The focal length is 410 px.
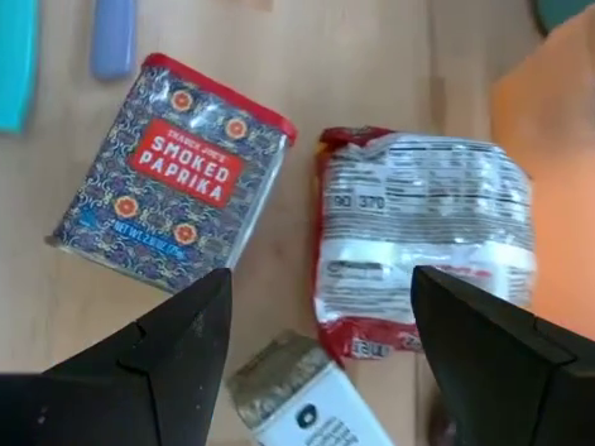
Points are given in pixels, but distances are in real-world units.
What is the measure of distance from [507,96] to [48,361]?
278 mm

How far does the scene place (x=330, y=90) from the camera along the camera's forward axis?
22.6cm

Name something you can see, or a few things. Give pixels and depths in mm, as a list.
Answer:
- tin (173, 159): 151 mm
- pouch (422, 235): 188 mm

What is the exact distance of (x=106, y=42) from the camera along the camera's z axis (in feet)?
0.607

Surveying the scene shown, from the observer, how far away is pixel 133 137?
0.147 metres

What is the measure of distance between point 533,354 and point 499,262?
5.29 inches

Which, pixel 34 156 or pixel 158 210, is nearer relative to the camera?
pixel 158 210

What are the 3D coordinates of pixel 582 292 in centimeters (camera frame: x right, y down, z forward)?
(14.3, 3.5, 20.6)

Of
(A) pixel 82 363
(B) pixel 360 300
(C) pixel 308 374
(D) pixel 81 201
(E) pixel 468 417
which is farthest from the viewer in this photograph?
(B) pixel 360 300

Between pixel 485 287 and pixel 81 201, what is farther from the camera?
pixel 485 287

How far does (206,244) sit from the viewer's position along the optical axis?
0.496ft

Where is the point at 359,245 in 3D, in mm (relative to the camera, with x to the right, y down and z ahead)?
(27, 10, 181)

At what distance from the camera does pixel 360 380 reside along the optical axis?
0.693ft

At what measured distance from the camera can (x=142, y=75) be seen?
5.92 inches

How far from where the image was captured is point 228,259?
0.504 ft

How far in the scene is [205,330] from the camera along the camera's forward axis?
0.081 metres

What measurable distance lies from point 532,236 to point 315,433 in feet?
0.447

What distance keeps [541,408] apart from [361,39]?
0.220 metres
